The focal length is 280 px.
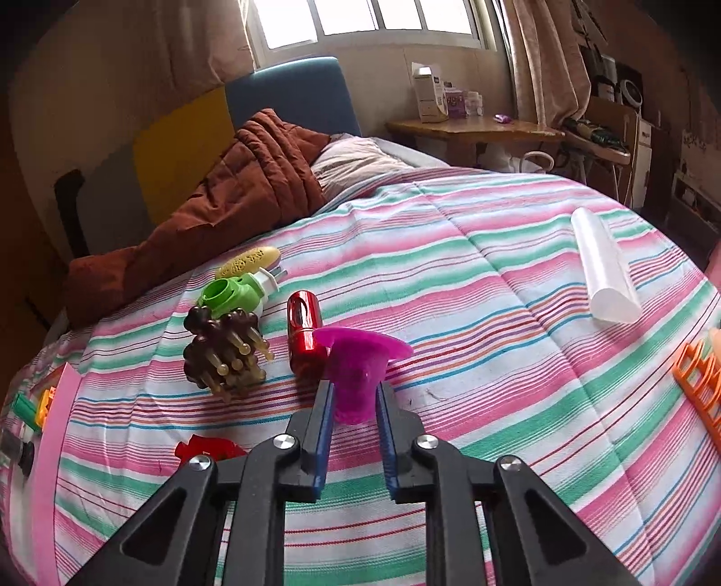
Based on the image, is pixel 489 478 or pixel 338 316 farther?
pixel 338 316

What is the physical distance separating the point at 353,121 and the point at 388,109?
367mm

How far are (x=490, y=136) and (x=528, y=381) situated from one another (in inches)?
30.08

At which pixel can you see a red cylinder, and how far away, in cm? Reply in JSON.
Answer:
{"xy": [304, 331], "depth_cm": 17.7}

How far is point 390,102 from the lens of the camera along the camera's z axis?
909mm

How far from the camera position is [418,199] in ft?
1.08

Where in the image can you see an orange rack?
[703,379]

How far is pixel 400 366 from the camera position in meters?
0.17

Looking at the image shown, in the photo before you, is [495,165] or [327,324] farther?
[495,165]

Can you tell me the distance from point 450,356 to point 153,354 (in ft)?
0.87

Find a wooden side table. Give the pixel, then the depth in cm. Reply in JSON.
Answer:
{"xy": [473, 129], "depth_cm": 61.6}

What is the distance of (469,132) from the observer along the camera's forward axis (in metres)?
0.59

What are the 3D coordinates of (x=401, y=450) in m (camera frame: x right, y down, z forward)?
(0.015, 0.041, 0.077)

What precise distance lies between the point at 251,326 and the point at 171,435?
0.352 ft

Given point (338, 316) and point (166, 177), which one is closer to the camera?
point (338, 316)

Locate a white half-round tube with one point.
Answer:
(604,275)

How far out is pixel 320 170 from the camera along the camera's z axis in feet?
1.50

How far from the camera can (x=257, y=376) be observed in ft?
0.59

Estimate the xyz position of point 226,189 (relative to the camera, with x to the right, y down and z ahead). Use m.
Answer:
(-0.196, -0.194, 0.363)

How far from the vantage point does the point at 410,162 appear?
0.50 m

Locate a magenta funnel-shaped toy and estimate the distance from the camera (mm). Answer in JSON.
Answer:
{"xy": [358, 368], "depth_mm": 137}

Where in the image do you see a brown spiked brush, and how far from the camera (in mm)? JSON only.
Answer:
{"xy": [225, 356], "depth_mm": 150}

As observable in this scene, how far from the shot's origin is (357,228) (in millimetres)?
296
